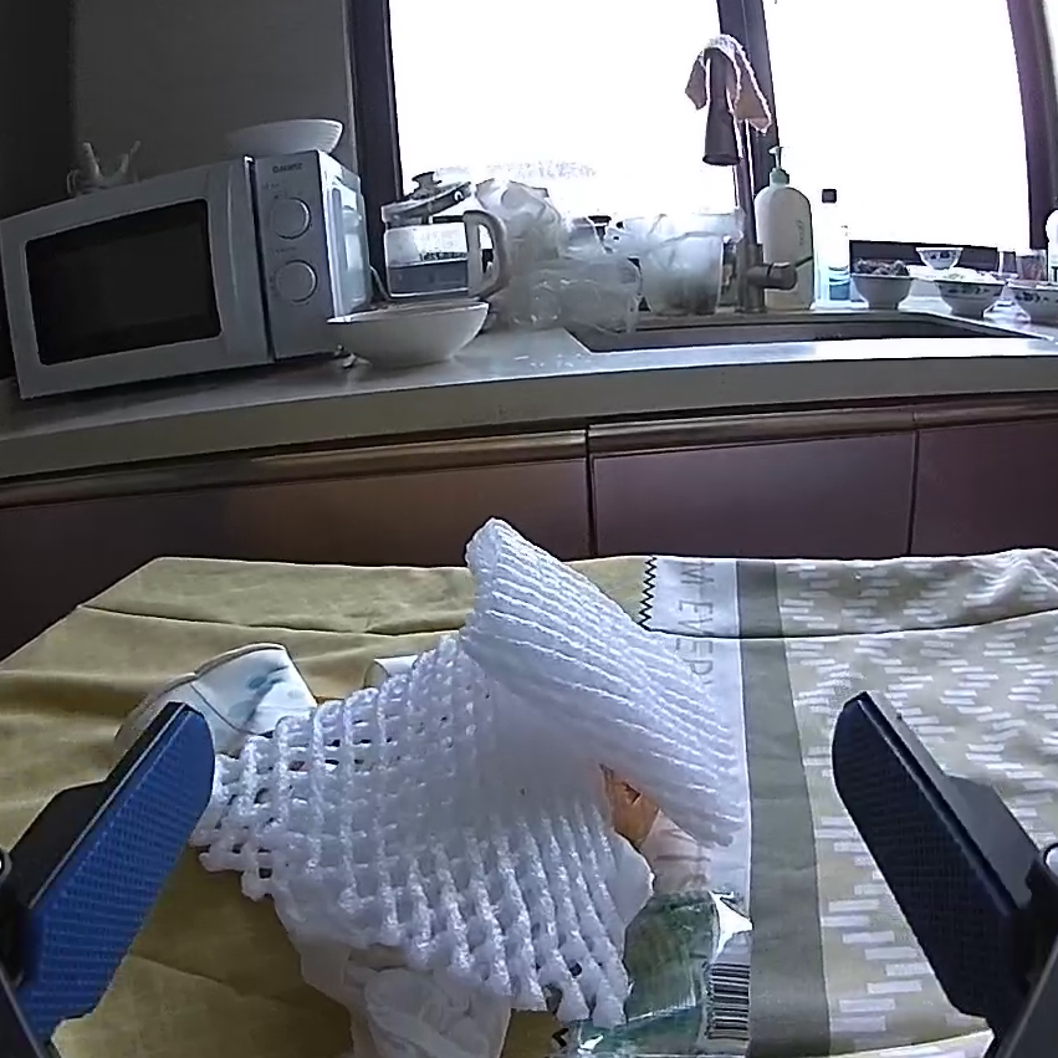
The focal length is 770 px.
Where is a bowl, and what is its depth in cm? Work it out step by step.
Pixel: (408, 331)
Opposite edges: (337, 340), (483, 327)
Apparent size = sqrt((483 - 337)**2 + (340 - 327)**2) = 147 px
True size ~ 16.4 cm
Distance = focal length * true size / apparent size = 770 * 16.4 / 147 = 85.9 cm
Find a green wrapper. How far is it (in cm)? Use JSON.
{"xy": [660, 1016], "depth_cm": 15.2}
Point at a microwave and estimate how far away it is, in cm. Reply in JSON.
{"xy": [178, 287], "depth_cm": 82.0}
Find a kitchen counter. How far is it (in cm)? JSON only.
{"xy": [638, 381], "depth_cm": 68.0}
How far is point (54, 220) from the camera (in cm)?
78.7
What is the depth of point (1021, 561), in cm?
37.4
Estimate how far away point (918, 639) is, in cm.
34.4
